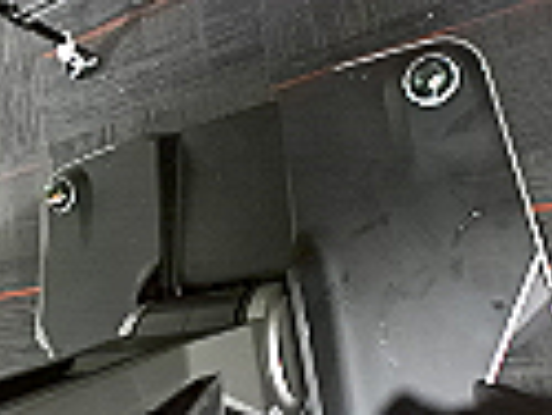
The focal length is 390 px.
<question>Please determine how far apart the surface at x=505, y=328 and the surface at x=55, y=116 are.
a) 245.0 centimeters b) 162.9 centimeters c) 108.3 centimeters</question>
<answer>c) 108.3 centimeters</answer>
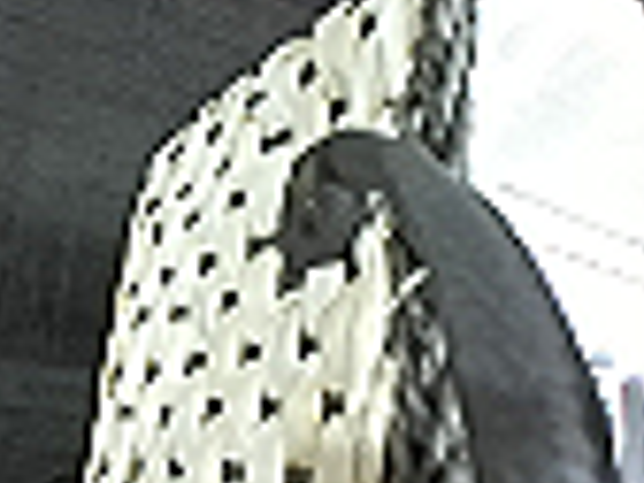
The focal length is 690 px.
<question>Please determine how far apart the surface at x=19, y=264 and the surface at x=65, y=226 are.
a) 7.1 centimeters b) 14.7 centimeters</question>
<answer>a) 7.1 centimeters</answer>
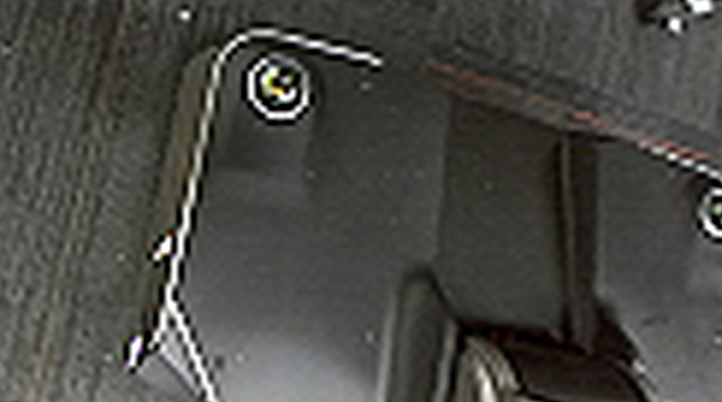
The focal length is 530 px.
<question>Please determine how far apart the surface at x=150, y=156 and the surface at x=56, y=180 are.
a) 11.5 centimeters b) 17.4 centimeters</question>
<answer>a) 11.5 centimeters</answer>
